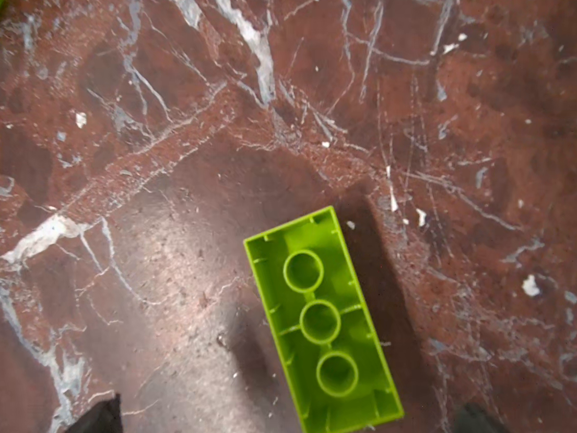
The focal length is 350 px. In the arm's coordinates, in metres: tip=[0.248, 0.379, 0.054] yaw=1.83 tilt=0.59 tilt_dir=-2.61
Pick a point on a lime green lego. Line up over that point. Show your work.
Lime green lego: at (344, 395)
Where the gripper would land: (287, 392)
Offset right in the image ≈ 0.018 m
Offset up in the image ≈ -0.001 m
Image right, in the arm's axes = (cos(yaw), sin(yaw)) = (cos(1.83), sin(1.83)) = (-0.256, 0.967)
Image up, in the arm's axes = (-sin(yaw), cos(yaw)) = (-0.967, -0.256)
Move = offset right · image right + offset up · image up = 0.018 · (-0.256, 0.967) + (-0.001) · (-0.967, -0.256) = (-0.004, 0.018) m
New position = tip + move = (0.248, 0.379) + (-0.004, 0.018) = (0.244, 0.397) m
Length of the move = √((-0.004)² + 0.018²) = 0.018 m
Lined up already (within 0.02 m)? 0.018 < 0.02, so yes
